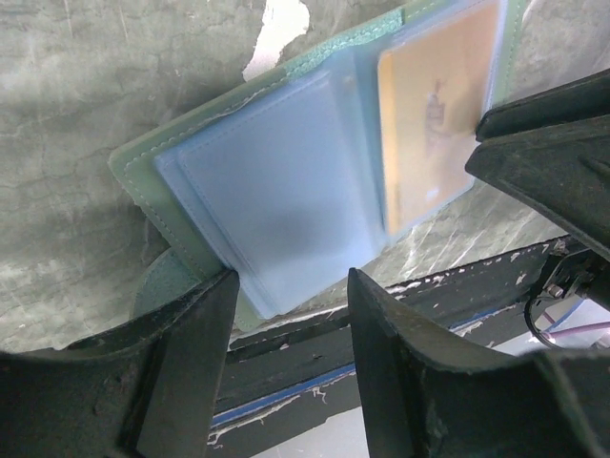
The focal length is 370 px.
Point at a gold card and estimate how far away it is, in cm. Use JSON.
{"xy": [433, 76], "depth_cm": 13.5}
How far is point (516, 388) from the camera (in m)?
0.04
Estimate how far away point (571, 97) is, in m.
0.14
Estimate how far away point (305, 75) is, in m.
0.11
